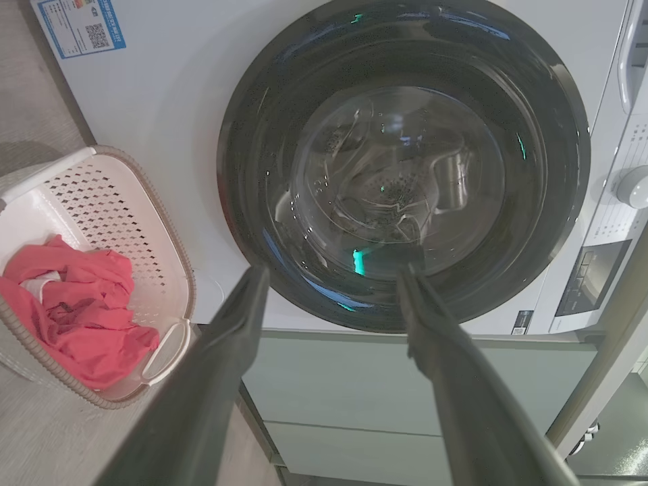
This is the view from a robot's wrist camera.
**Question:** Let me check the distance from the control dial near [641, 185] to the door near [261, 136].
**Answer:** Estimated: 0.493 m.

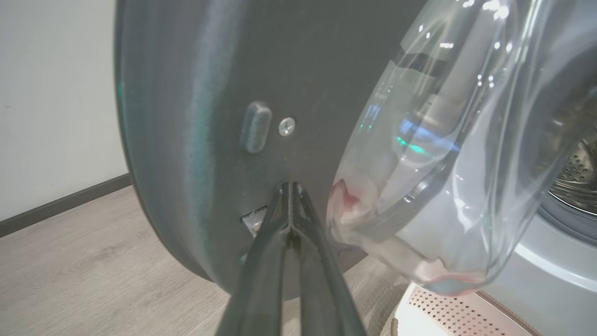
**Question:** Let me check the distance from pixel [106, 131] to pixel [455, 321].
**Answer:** Estimated: 1.059 m.

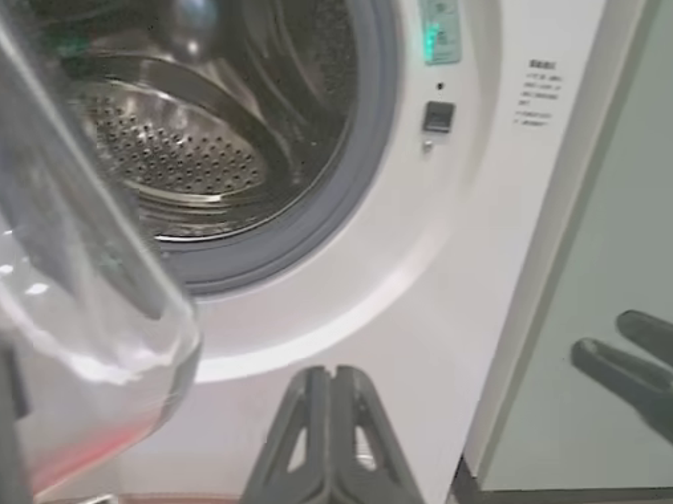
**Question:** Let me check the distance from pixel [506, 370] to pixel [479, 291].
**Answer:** Estimated: 0.128 m.

